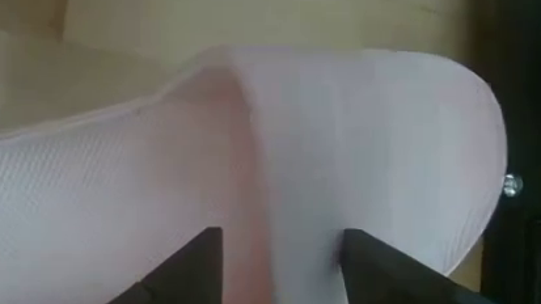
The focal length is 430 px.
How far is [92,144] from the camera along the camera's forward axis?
13.4 centimetres

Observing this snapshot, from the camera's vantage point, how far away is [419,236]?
0.138 meters

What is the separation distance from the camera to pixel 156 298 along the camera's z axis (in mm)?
63

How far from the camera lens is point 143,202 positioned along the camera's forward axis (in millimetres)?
138

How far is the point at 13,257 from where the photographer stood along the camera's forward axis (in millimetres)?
124

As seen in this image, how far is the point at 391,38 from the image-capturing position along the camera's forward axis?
18.4cm

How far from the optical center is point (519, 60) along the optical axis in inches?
7.24

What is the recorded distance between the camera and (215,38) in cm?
15.7

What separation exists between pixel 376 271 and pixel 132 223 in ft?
0.279

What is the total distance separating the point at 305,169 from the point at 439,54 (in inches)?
4.43

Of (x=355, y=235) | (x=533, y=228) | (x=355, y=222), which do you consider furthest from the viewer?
(x=533, y=228)

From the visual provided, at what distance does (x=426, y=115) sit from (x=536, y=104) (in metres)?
0.070

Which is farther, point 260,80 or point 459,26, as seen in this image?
point 459,26

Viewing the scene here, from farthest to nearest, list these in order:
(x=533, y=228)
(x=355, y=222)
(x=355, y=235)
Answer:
(x=533, y=228) → (x=355, y=222) → (x=355, y=235)

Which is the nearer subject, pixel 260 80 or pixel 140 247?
pixel 260 80

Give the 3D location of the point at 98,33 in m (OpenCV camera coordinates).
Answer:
(-0.058, -0.040, 0.142)

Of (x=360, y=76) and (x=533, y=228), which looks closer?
(x=360, y=76)

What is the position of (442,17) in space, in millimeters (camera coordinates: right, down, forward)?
(76, -59, 194)

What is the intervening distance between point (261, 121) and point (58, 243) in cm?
7.6

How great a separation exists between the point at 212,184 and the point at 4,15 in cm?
8.6

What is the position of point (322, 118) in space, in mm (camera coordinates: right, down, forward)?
(14, -9, 120)

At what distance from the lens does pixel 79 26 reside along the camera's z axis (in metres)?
0.140

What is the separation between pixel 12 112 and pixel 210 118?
2.48 inches
